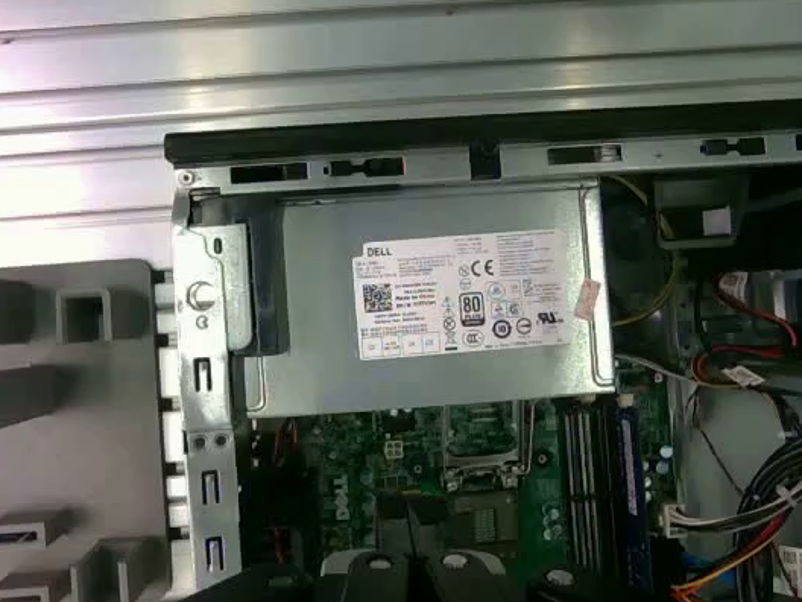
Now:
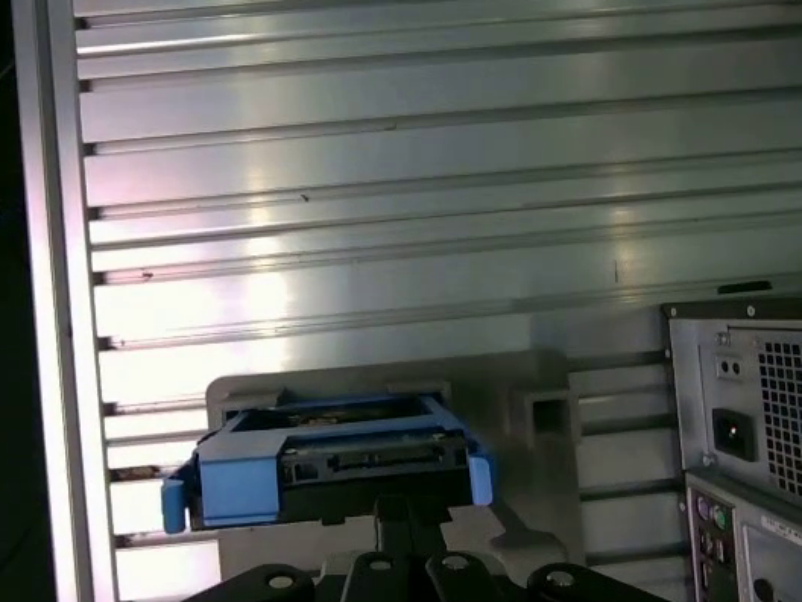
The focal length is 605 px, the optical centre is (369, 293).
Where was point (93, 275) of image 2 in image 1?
out of view
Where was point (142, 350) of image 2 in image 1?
out of view
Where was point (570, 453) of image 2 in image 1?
[150, 362]
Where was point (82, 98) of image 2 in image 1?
out of view
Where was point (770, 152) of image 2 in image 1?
[372, 70]
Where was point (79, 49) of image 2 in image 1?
out of view
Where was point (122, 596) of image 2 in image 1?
out of view
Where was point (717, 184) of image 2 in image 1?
[316, 101]
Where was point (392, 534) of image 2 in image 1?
on the gripper
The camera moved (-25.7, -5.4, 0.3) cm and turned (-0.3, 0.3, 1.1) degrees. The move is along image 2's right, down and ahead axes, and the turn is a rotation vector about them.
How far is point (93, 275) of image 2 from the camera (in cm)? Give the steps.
Match in image 1: out of view, so can't triangulate
Estimated depth: about 36.8 cm
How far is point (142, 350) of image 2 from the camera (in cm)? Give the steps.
Match in image 1: out of view, so can't triangulate
Estimated depth: about 36.5 cm
